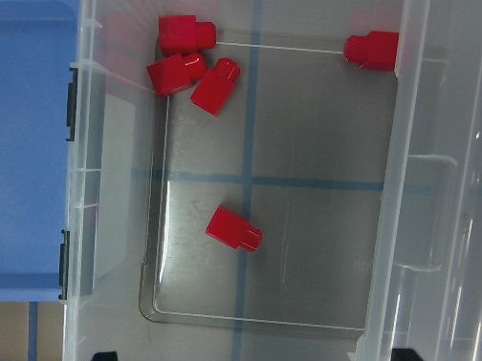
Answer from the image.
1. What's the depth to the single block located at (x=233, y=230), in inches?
around 18.0in
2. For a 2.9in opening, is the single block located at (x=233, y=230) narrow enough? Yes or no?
yes
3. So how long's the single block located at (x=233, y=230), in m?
around 0.057m
